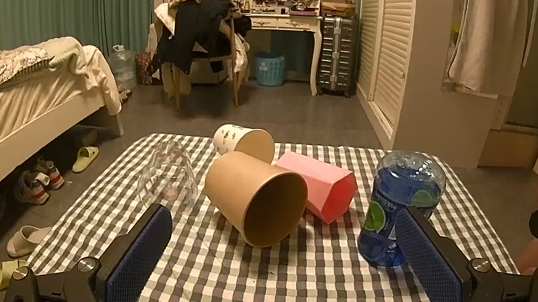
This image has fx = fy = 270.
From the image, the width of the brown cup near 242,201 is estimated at 7.3 centimetres.
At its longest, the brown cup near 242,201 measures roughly 11.5 centimetres.
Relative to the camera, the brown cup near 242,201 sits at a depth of 24.6 centimetres.
